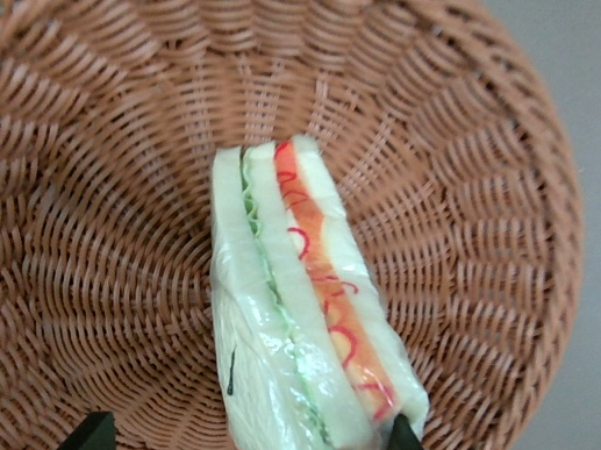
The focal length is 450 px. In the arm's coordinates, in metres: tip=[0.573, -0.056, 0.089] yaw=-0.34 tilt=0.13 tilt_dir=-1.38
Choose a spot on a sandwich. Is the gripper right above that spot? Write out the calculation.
Sandwich: pixel (298, 363)
Spot straight below the gripper: (251, 420)
Offset right in the picture ≈ 0.017 m
Offset up in the picture ≈ 0.028 m
Picture right, in the arm's axes = (cos(yaw), sin(yaw)) = (cos(-0.34), sin(-0.34)) = (0.943, -0.333)
Picture up, in the arm's axes = (-sin(yaw), cos(yaw)) = (0.333, 0.943)
Move = offset right × picture right + offset up × picture up = 0.017 × (0.943, -0.333) + 0.028 × (0.333, 0.943) = (0.025, 0.021) m
Goal = tip + move = (0.573, -0.056) + (0.025, 0.021) = (0.598, -0.035) m
Distance to move = √(0.025² + 0.021²) = 0.033 m
Lined up (within 0.02 m)? 0.033 ≥ 0.02, so no
